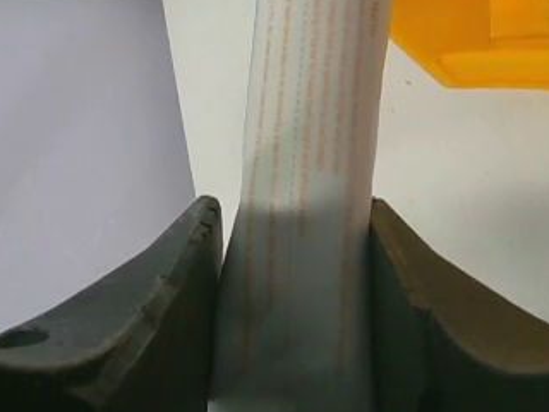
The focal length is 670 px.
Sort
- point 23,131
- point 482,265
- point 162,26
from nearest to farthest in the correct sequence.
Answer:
point 482,265 → point 23,131 → point 162,26

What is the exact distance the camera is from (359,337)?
0.122 meters

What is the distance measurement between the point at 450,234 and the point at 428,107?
0.086m

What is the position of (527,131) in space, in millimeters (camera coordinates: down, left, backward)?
(-42, -142, -367)

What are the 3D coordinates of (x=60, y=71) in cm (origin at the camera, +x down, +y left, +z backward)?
(-18.6, 29.3, -91.1)

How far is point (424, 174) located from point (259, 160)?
348 millimetres

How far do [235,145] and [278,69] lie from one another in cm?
62.0

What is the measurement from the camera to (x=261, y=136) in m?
0.125

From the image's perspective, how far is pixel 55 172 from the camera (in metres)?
0.897

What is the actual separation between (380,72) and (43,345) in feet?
0.269

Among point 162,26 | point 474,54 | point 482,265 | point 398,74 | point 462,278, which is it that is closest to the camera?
point 462,278

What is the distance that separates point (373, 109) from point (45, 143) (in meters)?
0.836

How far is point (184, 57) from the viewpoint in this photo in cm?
85.2

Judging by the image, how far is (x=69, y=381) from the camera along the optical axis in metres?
0.048

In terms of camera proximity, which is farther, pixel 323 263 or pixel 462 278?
pixel 323 263

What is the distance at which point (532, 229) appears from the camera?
37.7 centimetres

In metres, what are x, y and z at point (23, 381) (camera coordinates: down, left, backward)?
(0.012, 0.017, -0.046)

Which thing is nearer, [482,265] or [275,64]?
[275,64]

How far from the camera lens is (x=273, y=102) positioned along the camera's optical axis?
12.4 centimetres

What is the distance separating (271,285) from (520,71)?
0.794 feet

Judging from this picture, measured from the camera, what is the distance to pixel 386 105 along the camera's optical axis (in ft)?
1.579

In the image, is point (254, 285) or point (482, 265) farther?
point (482, 265)

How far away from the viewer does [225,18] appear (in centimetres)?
72.0
